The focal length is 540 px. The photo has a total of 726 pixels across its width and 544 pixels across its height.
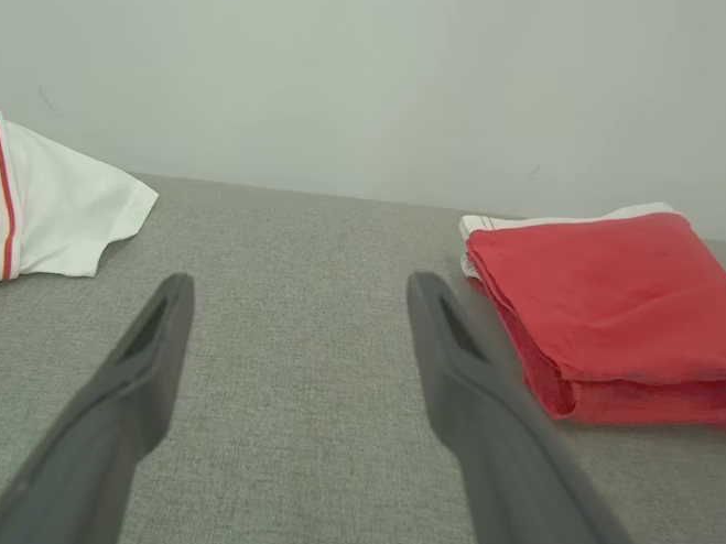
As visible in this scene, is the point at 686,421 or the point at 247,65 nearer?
the point at 686,421

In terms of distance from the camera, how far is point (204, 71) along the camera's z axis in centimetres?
59.0

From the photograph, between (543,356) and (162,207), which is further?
(162,207)

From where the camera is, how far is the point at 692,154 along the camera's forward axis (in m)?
0.672

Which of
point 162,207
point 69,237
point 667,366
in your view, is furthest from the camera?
point 162,207

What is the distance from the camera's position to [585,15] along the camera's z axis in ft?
1.949

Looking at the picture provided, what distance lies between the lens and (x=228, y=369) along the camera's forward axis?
262 mm

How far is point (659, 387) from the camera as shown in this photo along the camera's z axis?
0.261 meters

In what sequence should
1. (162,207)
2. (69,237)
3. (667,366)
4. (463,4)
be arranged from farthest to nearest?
(463,4) → (162,207) → (69,237) → (667,366)

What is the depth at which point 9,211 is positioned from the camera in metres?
0.316

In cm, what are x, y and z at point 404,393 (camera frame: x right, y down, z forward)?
(2.0, 6.0, 26.8)

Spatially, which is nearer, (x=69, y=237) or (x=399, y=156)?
(x=69, y=237)

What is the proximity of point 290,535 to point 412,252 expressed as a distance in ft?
0.764

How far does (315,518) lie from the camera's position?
210 mm

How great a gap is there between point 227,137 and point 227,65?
0.081 metres

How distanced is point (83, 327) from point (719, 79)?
698 millimetres

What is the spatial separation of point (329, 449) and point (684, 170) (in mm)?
627

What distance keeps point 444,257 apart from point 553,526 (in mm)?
336

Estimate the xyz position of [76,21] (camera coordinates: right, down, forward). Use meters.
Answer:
(-0.317, -0.281, 0.556)

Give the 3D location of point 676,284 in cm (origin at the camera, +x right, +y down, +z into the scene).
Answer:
(17.2, 0.7, 31.6)

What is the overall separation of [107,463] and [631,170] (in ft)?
2.360

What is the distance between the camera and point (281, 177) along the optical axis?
2.140 ft

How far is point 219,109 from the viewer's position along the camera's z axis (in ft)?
2.007
